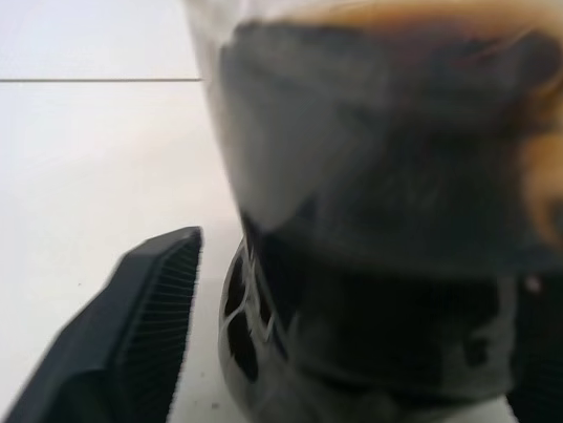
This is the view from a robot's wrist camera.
measured depth of the point at (183, 328): 0.084 meters
depth of the point at (130, 324): 0.065 meters
distance camera to the point at (127, 257): 0.079 meters
the point at (173, 322) z-depth: 0.079 meters
the point at (68, 347) distance to camera: 0.062 meters
estimated 3D distance, the point at (127, 257) to the point at (183, 328): 0.018 meters
the point at (130, 324) ↔ the point at (68, 347) distance: 0.009 meters
